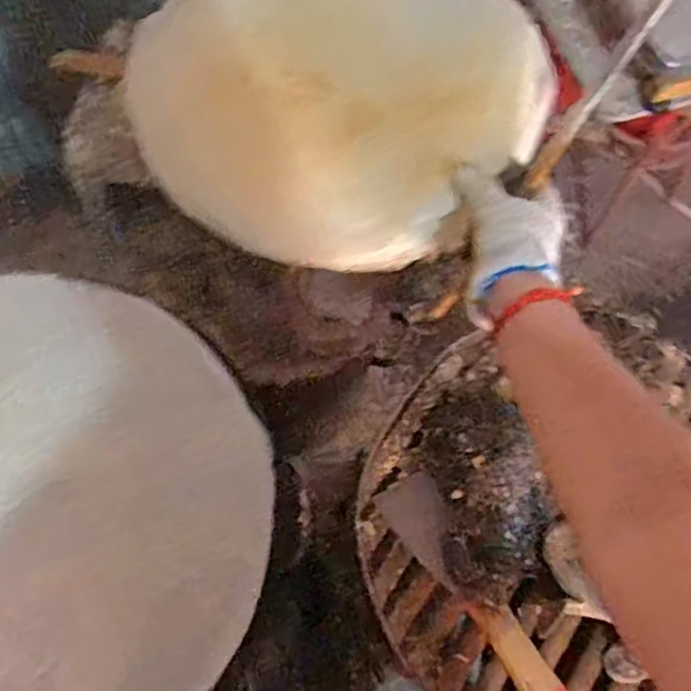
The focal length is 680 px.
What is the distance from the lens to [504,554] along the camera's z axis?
0.577 meters

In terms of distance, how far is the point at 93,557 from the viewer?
464 millimetres

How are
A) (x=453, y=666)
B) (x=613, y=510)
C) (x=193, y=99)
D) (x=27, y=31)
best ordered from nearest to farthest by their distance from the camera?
(x=613, y=510)
(x=453, y=666)
(x=193, y=99)
(x=27, y=31)

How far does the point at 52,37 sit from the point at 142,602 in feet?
3.787

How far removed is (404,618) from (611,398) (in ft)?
0.908

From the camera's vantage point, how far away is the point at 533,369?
447 millimetres

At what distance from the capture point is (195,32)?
65.7 centimetres

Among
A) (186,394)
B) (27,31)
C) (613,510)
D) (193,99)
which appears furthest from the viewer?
(27,31)

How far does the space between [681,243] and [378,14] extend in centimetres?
131.5

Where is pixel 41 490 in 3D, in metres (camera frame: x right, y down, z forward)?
(-0.216, 0.103, 0.474)

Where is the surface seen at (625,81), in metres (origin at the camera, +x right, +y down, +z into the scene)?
(0.458, -0.433, 1.123)

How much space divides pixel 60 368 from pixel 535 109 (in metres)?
0.490

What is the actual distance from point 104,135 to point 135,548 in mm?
405

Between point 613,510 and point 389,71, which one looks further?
point 389,71

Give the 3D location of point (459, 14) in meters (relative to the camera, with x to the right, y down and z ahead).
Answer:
(0.111, -0.325, 0.664)

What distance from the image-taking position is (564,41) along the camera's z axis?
1106 mm

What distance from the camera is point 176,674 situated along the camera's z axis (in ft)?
1.494

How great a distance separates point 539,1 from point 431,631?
1090 mm

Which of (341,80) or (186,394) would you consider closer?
(186,394)

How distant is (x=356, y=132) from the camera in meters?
0.652

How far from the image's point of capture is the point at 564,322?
0.453m

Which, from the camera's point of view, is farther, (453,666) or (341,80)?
(341,80)

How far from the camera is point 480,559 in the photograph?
57.0 cm
